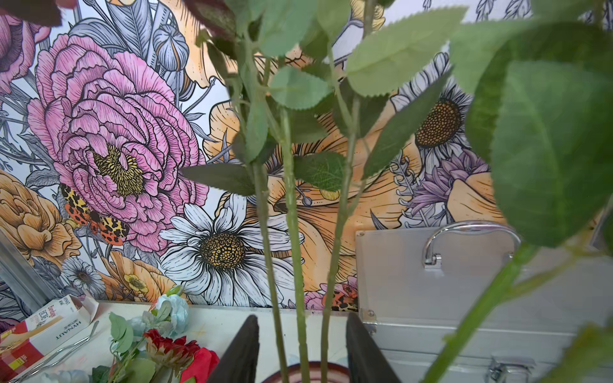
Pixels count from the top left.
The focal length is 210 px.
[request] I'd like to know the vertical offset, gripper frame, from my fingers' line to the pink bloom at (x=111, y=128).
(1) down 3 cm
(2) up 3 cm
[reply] 2
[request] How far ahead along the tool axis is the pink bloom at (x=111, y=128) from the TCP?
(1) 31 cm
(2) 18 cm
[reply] 1
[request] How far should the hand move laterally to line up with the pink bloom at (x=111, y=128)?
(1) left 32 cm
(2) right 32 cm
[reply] 1
